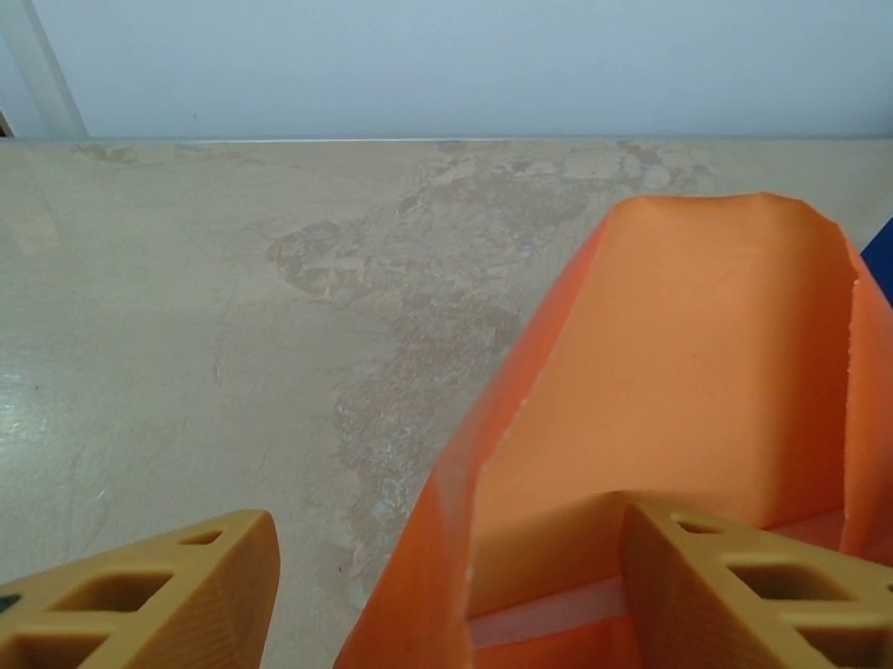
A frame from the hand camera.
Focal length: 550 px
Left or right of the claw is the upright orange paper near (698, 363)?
Right!

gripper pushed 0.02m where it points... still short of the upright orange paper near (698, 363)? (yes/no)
No.

